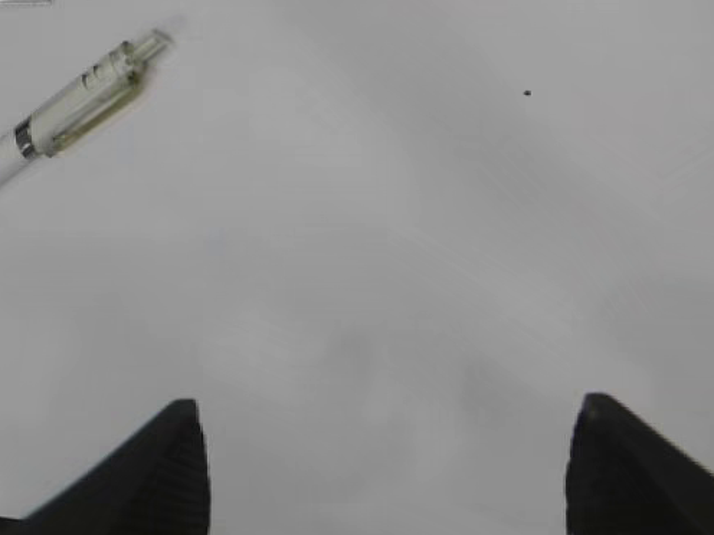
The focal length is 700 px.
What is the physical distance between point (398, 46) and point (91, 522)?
194 millimetres

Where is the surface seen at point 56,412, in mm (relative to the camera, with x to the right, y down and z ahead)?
(-116, 56, 282)

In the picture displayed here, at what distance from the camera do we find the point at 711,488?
0.279ft

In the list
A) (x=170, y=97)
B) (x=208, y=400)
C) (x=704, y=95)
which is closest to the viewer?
(x=704, y=95)

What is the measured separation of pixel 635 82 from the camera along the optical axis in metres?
0.233

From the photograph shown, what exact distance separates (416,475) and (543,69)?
15.6 cm

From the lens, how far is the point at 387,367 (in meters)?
0.263

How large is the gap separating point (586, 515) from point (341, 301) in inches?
6.31

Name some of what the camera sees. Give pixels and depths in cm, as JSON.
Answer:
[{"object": "pen", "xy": [42, 130], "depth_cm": 24.9}]

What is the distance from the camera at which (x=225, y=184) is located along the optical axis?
0.256 meters

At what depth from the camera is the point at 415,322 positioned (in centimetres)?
25.9

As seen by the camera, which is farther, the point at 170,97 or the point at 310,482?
the point at 310,482

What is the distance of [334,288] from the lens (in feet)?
0.851

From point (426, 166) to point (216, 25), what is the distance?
86 mm

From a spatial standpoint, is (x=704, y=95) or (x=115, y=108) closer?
(x=704, y=95)

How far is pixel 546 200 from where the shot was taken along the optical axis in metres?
0.244

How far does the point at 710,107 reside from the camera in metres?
0.232

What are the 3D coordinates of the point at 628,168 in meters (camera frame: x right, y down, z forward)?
(0.093, -0.034, 0.239)
